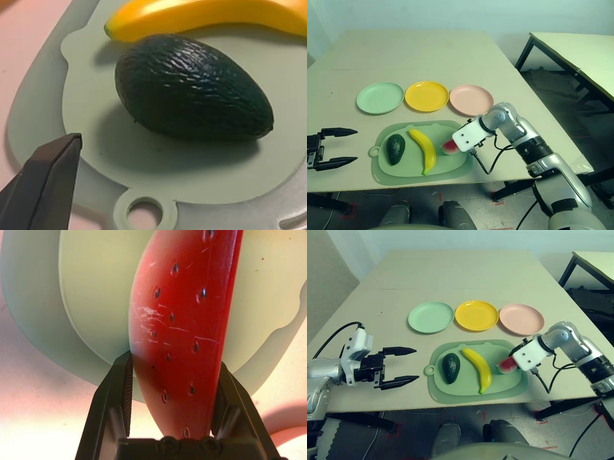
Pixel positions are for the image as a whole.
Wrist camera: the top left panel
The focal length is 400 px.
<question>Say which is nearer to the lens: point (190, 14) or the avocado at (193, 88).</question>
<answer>The avocado at (193, 88).</answer>
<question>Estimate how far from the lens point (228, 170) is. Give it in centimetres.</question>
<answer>Approx. 22.9 cm.</answer>
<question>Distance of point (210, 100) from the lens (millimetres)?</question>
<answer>Approx. 209 mm.</answer>
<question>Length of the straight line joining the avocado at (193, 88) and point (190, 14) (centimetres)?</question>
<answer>Approx. 10.0 cm.</answer>
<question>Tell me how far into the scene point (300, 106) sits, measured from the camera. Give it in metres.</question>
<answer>Approx. 0.257 m.</answer>
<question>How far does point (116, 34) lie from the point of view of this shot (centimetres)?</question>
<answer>Approx. 27.8 cm.</answer>
